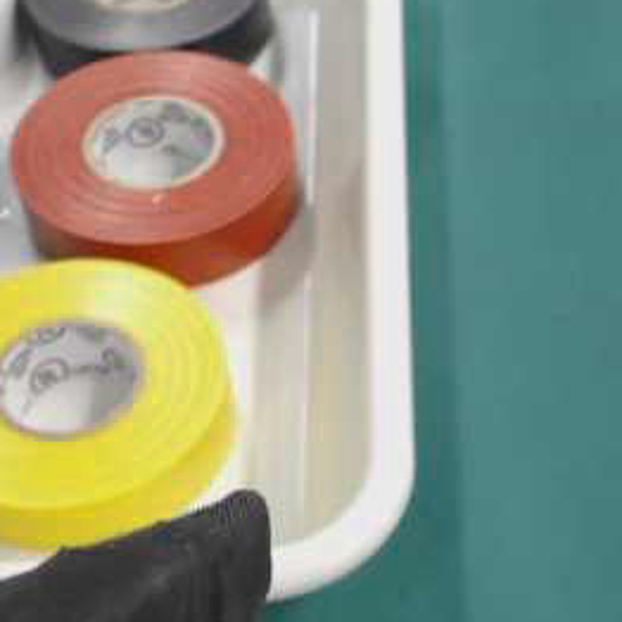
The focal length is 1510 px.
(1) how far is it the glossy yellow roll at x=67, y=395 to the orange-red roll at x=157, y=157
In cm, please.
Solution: 9 cm.
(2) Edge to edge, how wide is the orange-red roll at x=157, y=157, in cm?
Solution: 7 cm.
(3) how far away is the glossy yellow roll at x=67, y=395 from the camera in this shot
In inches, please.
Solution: 15 in.
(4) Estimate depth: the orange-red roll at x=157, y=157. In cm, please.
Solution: 42 cm.
